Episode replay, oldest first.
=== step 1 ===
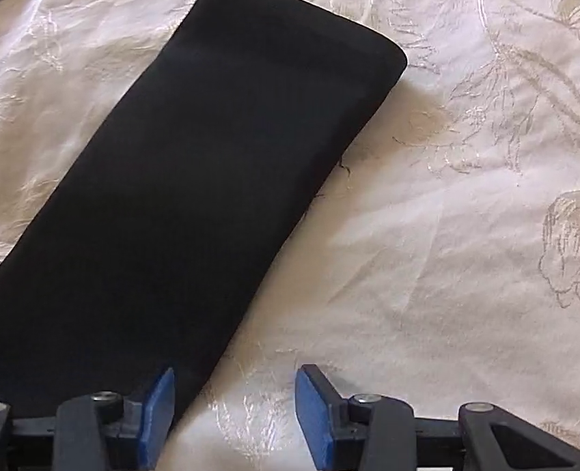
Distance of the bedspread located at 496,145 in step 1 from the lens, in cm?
17.2 centimetres

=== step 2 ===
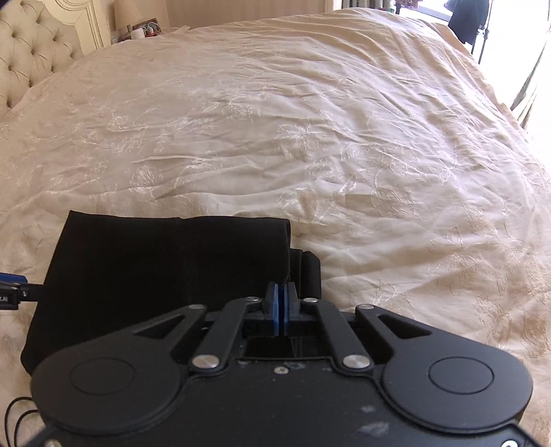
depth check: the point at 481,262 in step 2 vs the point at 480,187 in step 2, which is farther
the point at 480,187 in step 2

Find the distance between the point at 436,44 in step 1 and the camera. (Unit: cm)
19.3 centimetres

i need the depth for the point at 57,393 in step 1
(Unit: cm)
17.0 centimetres

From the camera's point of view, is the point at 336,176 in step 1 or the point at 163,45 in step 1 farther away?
the point at 163,45 in step 1

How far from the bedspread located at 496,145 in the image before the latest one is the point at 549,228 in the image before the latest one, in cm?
3.6 centimetres

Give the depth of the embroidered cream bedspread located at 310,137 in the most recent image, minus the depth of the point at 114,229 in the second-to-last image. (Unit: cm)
16.3 centimetres

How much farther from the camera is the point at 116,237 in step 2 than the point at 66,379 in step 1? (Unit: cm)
4.1 centimetres

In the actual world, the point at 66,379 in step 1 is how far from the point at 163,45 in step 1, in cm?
15.2 centimetres

